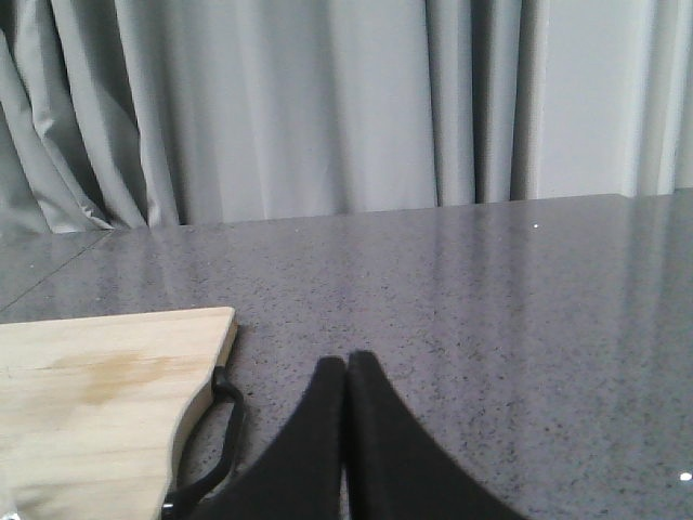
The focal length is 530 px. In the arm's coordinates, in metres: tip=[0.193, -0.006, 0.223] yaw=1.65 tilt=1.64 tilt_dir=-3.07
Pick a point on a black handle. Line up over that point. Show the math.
Black handle: at (181, 501)
Spot straight below the gripper: below the picture
Error right in the picture ≈ -0.082 m
Error up in the picture ≈ 0.082 m
Picture right, in the arm's axes = (cos(yaw), sin(yaw)) = (cos(1.65), sin(1.65)) = (-0.079, 0.997)
Picture up, in the arm's axes = (-sin(yaw), cos(yaw)) = (-0.997, -0.079)
Move = error right * picture right + error up * picture up = -0.082 * (-0.079, 0.997) + 0.082 * (-0.997, -0.079) = (-0.075, -0.088) m
New position = tip + move = (0.193, -0.006) + (-0.075, -0.088) = (0.118, -0.094) m
Distance to move = sqrt((-0.075)^2 + (-0.088)^2) = 0.116 m
Lined up before moving (within 0.02 m)? 0.116 >= 0.02, so no
